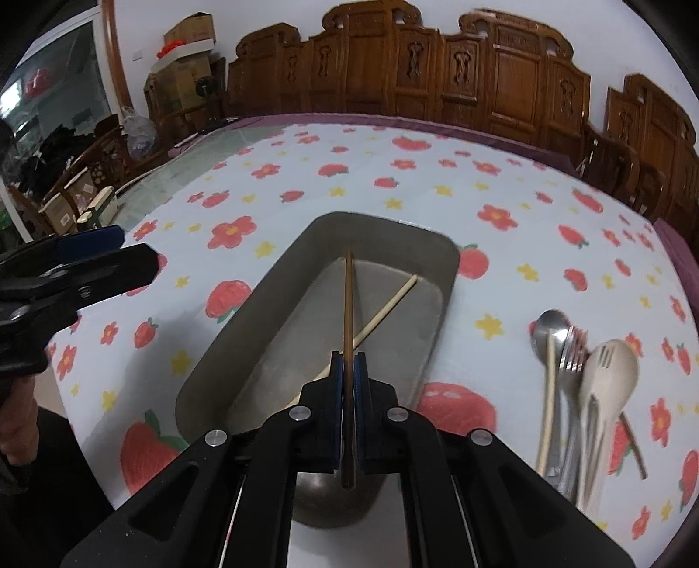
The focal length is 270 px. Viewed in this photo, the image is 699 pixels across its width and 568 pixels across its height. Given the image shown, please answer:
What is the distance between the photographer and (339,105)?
1.140 metres

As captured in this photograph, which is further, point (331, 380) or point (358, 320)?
point (358, 320)

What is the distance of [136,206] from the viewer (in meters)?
0.457

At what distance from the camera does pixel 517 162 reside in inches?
16.91

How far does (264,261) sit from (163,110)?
190.3cm

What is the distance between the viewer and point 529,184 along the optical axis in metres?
0.366

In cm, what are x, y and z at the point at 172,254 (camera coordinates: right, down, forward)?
(-23.8, -5.5, 30.7)

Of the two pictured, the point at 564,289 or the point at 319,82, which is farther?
the point at 319,82

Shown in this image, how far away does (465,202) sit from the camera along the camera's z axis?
0.324 m

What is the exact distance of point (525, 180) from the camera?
374 millimetres

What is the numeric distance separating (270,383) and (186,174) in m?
0.585

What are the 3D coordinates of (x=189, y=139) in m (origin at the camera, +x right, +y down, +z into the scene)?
(-0.931, -0.916, 1.186)

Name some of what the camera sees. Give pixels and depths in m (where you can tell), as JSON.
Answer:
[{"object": "brown chopstick", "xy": [349, 306]}, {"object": "beige spork", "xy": [608, 375]}, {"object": "metal spoon", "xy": [548, 327], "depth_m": 0.177}, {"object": "pale chopstick", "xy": [389, 306], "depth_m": 0.221}, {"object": "grey metal tray", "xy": [393, 226], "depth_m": 0.216}, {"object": "fork", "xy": [575, 354], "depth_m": 0.160}]

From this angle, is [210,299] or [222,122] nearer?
[210,299]

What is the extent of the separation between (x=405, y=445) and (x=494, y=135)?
1236 mm

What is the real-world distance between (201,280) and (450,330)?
256 millimetres

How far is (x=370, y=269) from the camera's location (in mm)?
250

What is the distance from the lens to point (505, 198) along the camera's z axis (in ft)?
1.089
